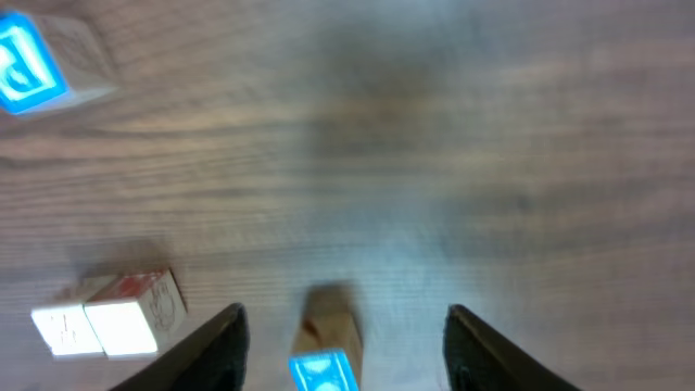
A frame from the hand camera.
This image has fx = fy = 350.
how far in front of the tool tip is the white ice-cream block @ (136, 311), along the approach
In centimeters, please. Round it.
6 cm
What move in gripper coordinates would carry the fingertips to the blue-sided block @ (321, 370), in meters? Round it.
Left 0.01 m, then down 0.07 m, then forward 0.04 m
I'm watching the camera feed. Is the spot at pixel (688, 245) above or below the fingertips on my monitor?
Above
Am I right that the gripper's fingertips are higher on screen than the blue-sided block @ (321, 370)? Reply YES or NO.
YES
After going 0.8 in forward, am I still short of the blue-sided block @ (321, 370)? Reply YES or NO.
YES
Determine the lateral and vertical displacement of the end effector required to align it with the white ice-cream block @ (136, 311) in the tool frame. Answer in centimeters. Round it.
Left 10 cm, then down 5 cm
